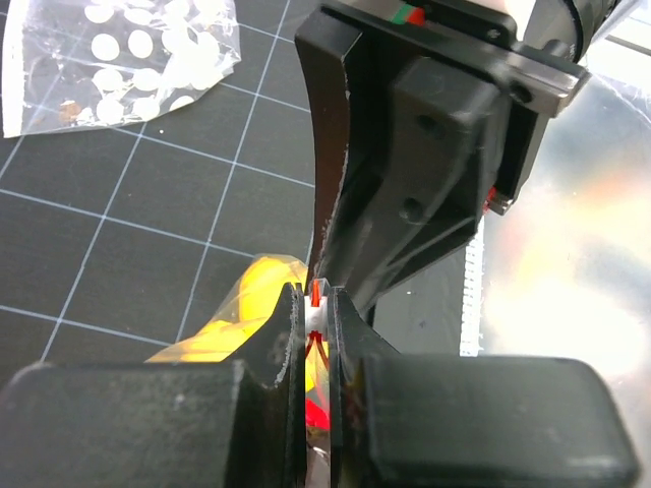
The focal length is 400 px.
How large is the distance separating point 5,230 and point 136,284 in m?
0.134

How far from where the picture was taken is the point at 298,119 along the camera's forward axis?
0.505m

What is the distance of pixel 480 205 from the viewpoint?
153 millimetres

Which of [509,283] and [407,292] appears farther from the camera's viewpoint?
[509,283]

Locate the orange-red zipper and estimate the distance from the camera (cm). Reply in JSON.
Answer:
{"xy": [316, 293], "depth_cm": 13.4}

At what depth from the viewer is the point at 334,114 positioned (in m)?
0.130

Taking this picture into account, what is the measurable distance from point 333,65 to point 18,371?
0.394 meters

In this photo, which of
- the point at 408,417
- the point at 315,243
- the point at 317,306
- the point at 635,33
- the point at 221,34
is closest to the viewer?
the point at 408,417

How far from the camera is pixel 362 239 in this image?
0.503 feet

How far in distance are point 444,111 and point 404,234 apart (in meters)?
0.052

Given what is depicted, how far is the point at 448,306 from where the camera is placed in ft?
1.521

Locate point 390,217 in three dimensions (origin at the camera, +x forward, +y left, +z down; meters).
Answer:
(0.140, -0.022, -0.010)

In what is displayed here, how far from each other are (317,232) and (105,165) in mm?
362

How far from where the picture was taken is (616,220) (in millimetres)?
572

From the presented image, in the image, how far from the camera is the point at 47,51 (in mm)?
446

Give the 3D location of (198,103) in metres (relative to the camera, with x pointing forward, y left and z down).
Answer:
(0.480, 0.154, -0.173)

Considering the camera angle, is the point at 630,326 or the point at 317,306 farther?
the point at 630,326

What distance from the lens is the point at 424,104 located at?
97 millimetres
